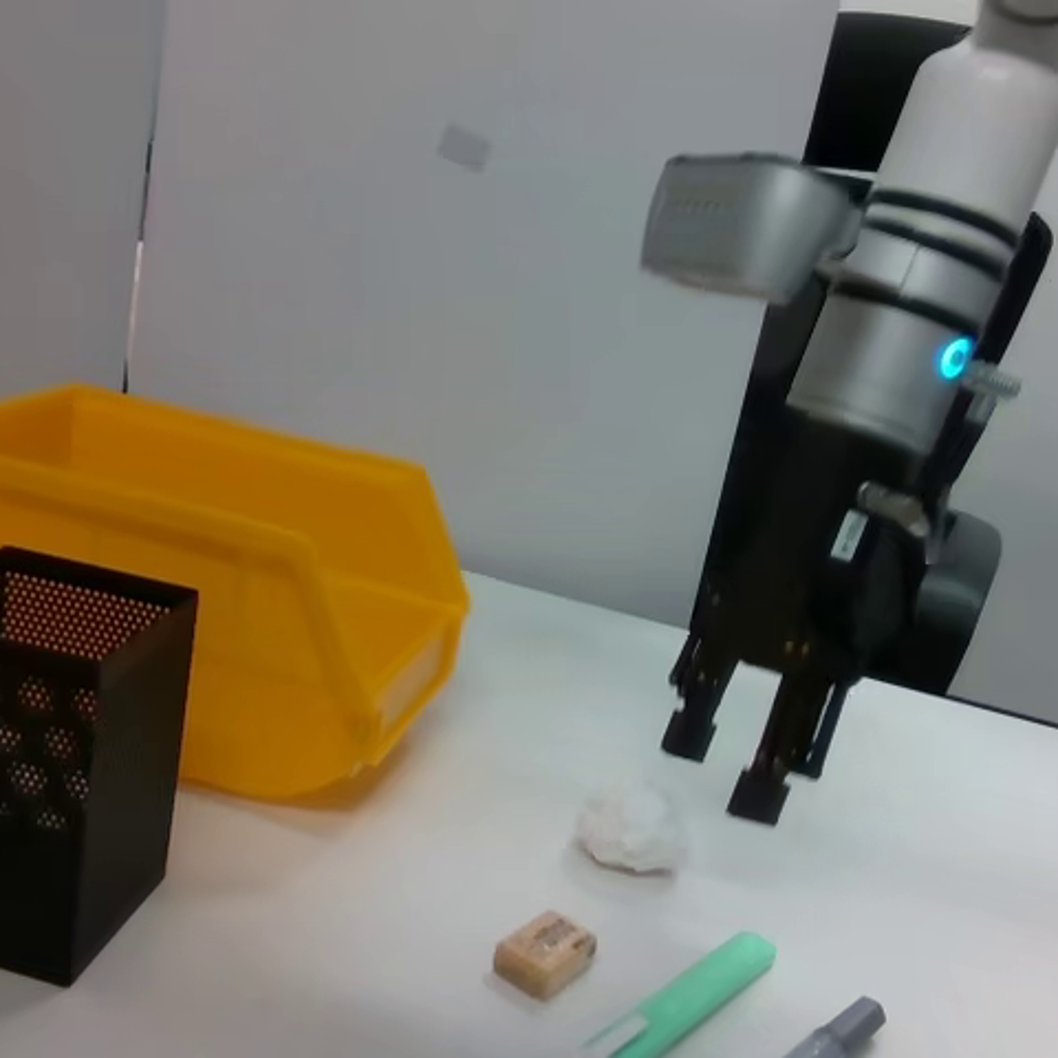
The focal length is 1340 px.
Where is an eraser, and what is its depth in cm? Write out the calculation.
Location: (547, 953)
Edges: (520, 929), (571, 980)
Apparent span = √((571 - 520)² + (980 - 929)²) = 72 px
Real span ≈ 2.4 cm
Distance from the camera = focal length × real span / apparent span = 1340 × 2.4 / 72 = 44.7 cm
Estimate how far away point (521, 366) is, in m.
0.850
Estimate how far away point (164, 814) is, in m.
0.460
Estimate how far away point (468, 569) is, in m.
0.894
